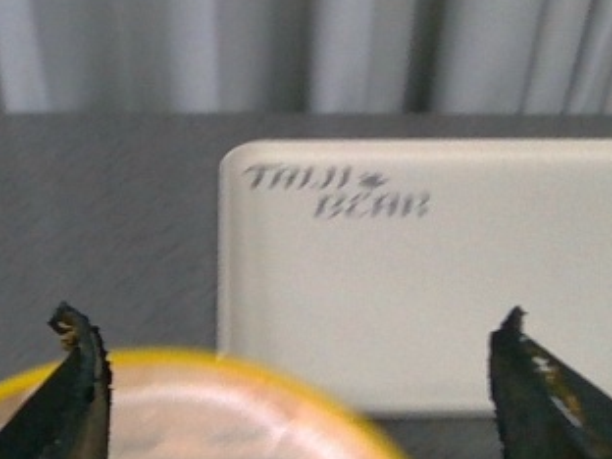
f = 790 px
<question>which is deeper the spot at pixel x=381, y=42 or the spot at pixel x=328, y=316</question>
<answer>The spot at pixel x=381, y=42</answer>
<question>How much depth separates the spot at pixel x=208, y=342 from the spot at pixel x=97, y=22? A rough figure will do.</question>
<answer>190 millimeters</answer>
<question>What depth would a depth sensor at the camera report for the spot at pixel x=4, y=387? A rough figure will do.</question>
<answer>318 millimeters</answer>
<question>Give the depth of the spot at pixel x=204, y=328 relative to the camera. A rough figure will do.</question>
<answer>442 millimeters</answer>
<question>How far into the scene is the spot at pixel x=534, y=350, counting from the camera? A rough figure will do.</question>
<answer>96 millimeters</answer>
<question>Please compute the straight-line distance between the spot at pixel x=97, y=22 and the spot at pixel x=208, y=342. A rough figure will do.</question>
<answer>323 millimeters</answer>
